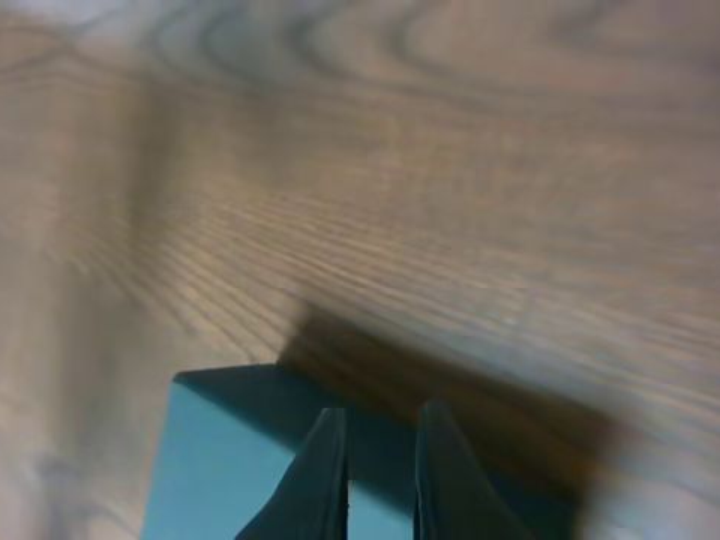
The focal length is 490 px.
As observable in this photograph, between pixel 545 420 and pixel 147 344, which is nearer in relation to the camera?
pixel 545 420

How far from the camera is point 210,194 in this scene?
0.403 meters

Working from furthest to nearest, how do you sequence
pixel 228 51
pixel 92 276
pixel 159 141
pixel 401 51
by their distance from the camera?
pixel 92 276, pixel 159 141, pixel 228 51, pixel 401 51

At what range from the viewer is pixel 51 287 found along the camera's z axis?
54.6 cm

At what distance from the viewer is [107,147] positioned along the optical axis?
0.507 meters

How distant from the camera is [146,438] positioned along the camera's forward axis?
42.1 centimetres

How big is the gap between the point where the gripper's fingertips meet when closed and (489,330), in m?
0.181

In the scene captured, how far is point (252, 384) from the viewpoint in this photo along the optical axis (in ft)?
0.941

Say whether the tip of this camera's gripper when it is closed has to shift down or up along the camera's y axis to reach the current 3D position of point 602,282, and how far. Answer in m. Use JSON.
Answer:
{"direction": "up", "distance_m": 0.028}

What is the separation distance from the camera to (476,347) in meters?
0.265

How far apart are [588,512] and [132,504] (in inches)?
14.78

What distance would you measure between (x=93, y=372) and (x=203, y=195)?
0.735 ft

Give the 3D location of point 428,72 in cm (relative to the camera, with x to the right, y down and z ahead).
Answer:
(4.1, -12.0, 29.6)

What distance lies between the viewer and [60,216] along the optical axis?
0.551 m

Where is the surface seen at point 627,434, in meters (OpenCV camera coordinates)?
(0.121, 0.074, 0.221)

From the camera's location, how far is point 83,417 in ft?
1.579

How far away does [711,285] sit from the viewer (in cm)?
20.9

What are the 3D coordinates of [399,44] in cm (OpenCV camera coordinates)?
(2.5, -14.4, 31.0)

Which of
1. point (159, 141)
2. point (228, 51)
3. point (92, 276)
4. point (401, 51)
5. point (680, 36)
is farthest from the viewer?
point (92, 276)

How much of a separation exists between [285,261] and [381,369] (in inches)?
4.23

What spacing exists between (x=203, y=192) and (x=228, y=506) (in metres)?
0.257

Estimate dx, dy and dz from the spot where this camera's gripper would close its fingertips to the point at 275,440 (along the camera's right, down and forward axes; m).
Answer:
(-0.038, 0.046, 0.134)

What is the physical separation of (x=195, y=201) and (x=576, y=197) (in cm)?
30.2

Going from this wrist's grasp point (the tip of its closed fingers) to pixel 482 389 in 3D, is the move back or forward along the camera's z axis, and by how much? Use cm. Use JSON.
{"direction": "forward", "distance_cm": 16.5}

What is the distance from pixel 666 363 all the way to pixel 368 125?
214 mm

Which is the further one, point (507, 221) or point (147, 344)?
point (147, 344)

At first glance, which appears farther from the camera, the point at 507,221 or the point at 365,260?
the point at 365,260
